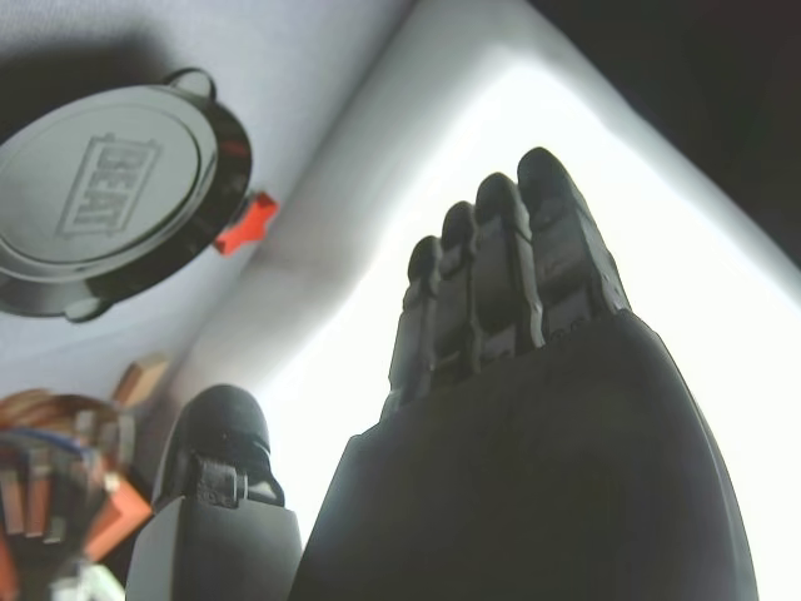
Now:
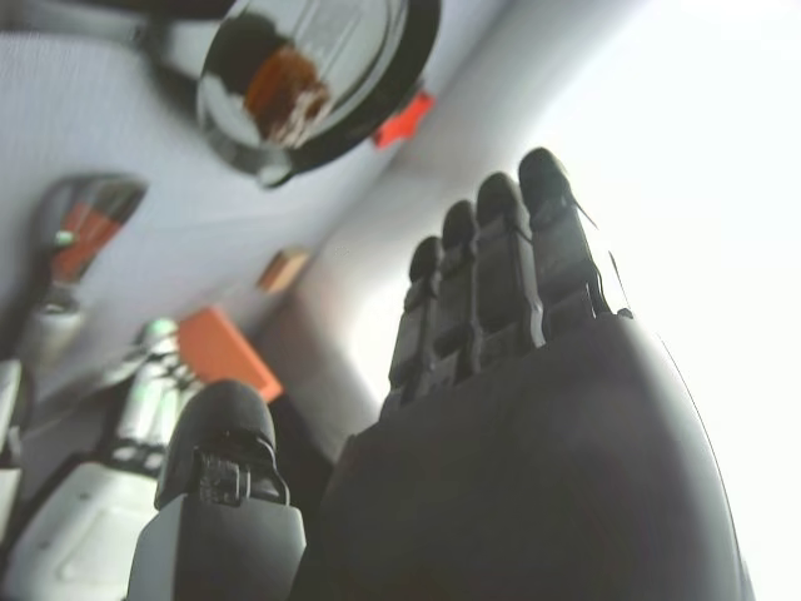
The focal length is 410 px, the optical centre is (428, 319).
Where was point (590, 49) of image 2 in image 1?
[421, 152]
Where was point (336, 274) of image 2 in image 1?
[209, 373]
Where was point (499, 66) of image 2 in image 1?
[343, 169]
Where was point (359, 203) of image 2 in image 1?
[225, 300]
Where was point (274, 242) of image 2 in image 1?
[122, 357]
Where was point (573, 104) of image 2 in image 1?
[416, 200]
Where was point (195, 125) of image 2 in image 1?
out of view
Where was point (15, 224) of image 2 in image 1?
out of view
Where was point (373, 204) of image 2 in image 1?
[240, 300]
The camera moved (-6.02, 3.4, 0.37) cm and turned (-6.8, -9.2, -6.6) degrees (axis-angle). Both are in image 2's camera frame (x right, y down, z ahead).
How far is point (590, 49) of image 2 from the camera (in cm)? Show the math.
Same point in image 1: (421, 152)
Lens distortion: small
Without the rotation = (421, 152) rotated by (6.8, 9.2, 6.6) degrees = (512, 93)
Disparity in x = 512 - 590 = -78 px
Pixels from centre = 512 - 428 = 84 px
Depth = (focal length * move right - pixels from centre * move ahead) / disparity = (410 * (-6.02) - 84 * 0.37) / (-78) = (-2468.2 - 31.08) / (-78) = -2499.28 / (-78) = 32.0 cm
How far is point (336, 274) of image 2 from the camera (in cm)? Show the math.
Same point in image 1: (209, 373)
Lens distortion: small
Without the rotation = (209, 373) rotated by (6.8, 9.2, 6.6) degrees = (287, 302)
Disparity in x = 287 - 336 = -49 px
Pixels from centre = 287 - 428 = -141 px
Depth = (focal length * move right - pixels from centre * move ahead) / disparity = (410 * (-6.02) - (-141) * 0.37) / (-49) = (-2468.2 - (-52.17)) / (-49) = -2416.03 / (-49) = 49.3 cm
